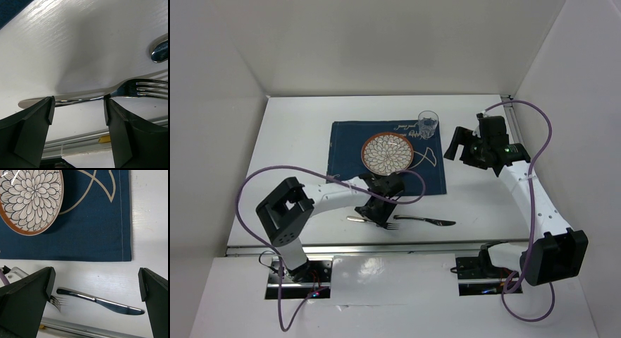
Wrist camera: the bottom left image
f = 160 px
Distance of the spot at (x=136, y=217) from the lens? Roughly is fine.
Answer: About 29 cm.
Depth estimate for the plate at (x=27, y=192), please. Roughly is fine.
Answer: About 39 cm.
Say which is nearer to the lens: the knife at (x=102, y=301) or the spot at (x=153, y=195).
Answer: The spot at (x=153, y=195).
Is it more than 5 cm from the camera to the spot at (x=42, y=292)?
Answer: Yes.
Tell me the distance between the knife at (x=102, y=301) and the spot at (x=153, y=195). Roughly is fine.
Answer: About 25 cm.
